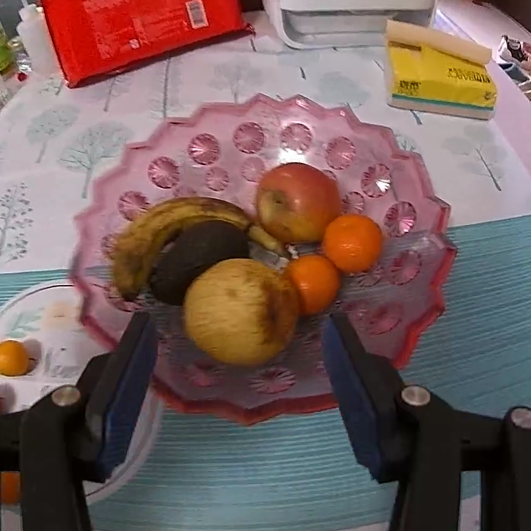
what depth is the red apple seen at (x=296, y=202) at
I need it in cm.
29
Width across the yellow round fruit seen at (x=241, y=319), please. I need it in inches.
3
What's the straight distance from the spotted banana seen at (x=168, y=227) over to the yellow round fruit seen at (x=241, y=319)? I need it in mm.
112
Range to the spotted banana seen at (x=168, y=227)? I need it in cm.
29
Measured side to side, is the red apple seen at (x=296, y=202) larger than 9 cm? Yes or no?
no
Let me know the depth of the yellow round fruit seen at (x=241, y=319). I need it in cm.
21
